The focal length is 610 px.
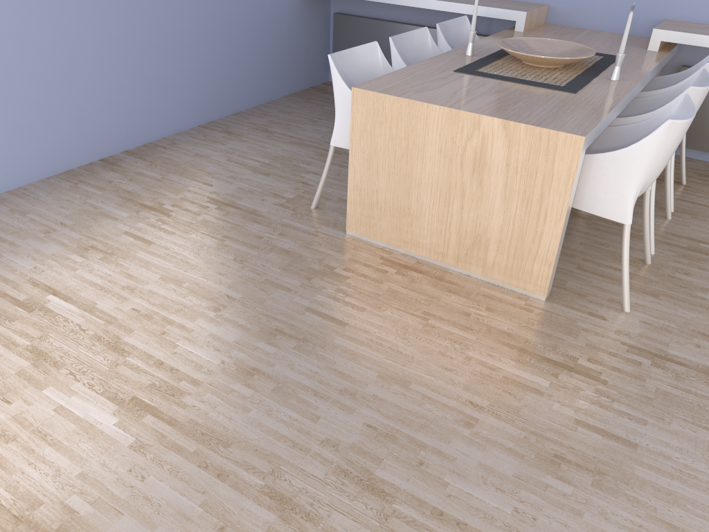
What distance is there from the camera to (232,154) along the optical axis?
3.86 meters

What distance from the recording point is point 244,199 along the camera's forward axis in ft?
10.9

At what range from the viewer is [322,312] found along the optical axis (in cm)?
245

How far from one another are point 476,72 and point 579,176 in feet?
2.76

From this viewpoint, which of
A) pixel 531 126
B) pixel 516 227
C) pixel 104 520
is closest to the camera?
pixel 104 520

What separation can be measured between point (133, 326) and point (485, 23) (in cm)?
351

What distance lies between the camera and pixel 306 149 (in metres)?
4.00

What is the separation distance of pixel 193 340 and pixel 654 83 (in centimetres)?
304

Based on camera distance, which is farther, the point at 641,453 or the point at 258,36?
the point at 258,36

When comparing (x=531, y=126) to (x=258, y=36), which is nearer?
(x=531, y=126)

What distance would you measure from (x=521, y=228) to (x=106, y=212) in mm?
2036

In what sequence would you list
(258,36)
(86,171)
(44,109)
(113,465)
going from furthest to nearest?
(258,36) → (86,171) → (44,109) → (113,465)

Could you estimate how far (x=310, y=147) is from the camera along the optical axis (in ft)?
13.3

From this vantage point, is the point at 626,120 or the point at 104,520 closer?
the point at 104,520

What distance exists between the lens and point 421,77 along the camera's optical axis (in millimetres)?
2856

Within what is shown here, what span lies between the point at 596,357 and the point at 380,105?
4.38ft

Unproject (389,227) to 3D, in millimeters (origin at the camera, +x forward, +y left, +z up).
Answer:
(2867, -163, 179)

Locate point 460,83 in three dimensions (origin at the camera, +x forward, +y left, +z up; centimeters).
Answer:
(279, -48, 83)

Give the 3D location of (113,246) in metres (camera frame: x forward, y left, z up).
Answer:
(2.82, 1.11, 0.09)

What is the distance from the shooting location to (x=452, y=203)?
8.63 ft

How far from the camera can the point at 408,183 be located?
8.88 feet

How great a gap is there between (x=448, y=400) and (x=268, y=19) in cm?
354

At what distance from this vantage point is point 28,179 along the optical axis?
336cm
